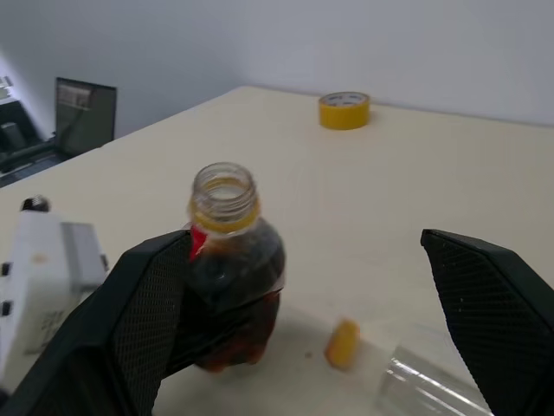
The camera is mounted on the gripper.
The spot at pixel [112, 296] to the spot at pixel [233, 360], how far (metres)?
0.155
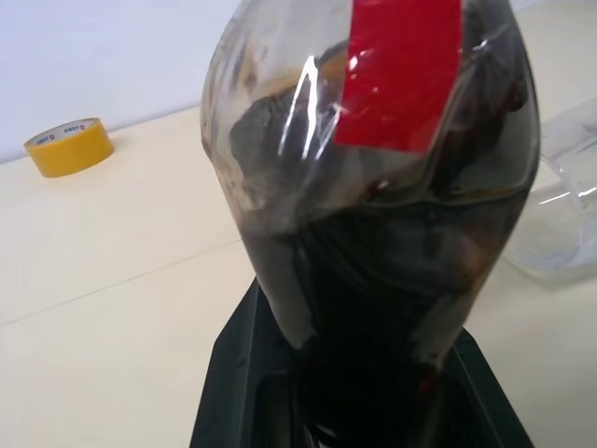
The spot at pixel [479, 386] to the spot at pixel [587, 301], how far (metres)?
0.131
